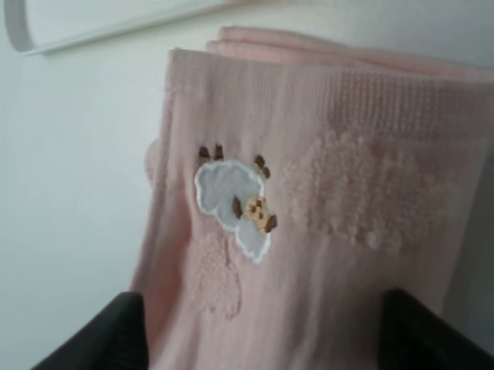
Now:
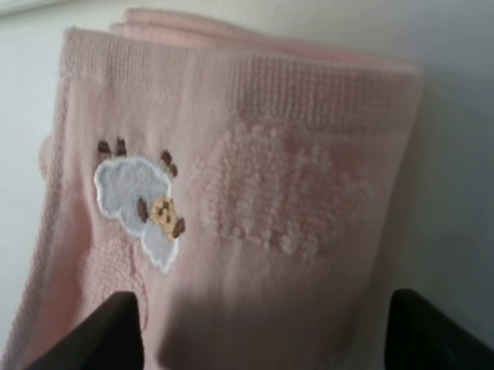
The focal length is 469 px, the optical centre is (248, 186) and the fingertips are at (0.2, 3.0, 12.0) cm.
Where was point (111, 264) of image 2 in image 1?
[208, 255]
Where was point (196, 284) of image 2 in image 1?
[286, 274]
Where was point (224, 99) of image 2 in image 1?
[315, 109]
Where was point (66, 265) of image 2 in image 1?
[169, 255]
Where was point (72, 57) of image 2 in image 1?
[177, 74]
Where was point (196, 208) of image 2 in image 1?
[287, 206]
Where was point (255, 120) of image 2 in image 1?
[343, 128]
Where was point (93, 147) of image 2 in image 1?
[195, 152]
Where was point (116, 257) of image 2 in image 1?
[213, 248]
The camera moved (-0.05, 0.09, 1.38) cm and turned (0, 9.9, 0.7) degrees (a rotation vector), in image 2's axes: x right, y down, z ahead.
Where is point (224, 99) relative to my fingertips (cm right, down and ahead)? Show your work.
Same point in image 1: (315, 109)
Lens distortion: small, but there's too little parallax to triangulate reliably
Depth ≈ 10.3 cm
Right of the camera = (x − centre x) × depth ÷ focal length = (224 − 248) × 10.3 ÷ 469 = -0.5 cm
Down from the camera = (y − centre y) × depth ÷ focal length = (99 − 186) × 10.3 ÷ 469 = -1.9 cm
From the fingertips = (right, down, depth) − fingertips = (-0.5, -1.9, 10.3) − (0.2, 3.0, 12.0) = (-0.7, -4.9, -1.7) cm
If I closed now, would that point be between the fingertips? no
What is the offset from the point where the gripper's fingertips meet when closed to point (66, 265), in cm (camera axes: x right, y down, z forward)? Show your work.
Same point in image 1: (169, 255)
Lens distortion: small, but there's too little parallax to triangulate reliably
Depth ≈ 15.2 cm
Right of the camera = (x − centre x) × depth ÷ focal length = (66 − 248) × 15.2 ÷ 469 = -5.9 cm
Down from the camera = (y − centre y) × depth ÷ focal length = (265 − 186) × 15.2 ÷ 469 = 2.6 cm
From the fingertips = (right, down, depth) − fingertips = (-5.9, 2.6, 15.2) − (0.2, 3.0, 12.0) = (-6.1, -0.4, 3.2) cm
If I closed now, would that point be between the fingertips? no
